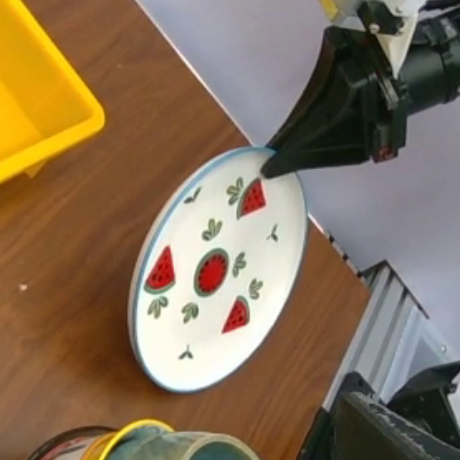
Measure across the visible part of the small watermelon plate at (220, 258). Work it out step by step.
Real size ≈ 18.2 cm
Edges: (159, 383), (262, 177)
Size in the image = sqrt((262 - 159)^2 + (383 - 177)^2) = 230 px
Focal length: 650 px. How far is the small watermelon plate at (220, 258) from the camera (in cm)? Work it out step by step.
Depth = focal length * real size / size in the image = 650 * 18.2 / 230 = 51.4 cm
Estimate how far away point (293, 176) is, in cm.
52.7
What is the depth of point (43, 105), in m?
0.535
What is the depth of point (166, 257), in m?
0.459
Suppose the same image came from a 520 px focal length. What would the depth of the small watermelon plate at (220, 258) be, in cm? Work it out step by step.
Depth = focal length * real size / size in the image = 520 * 18.2 / 230 = 41.1 cm
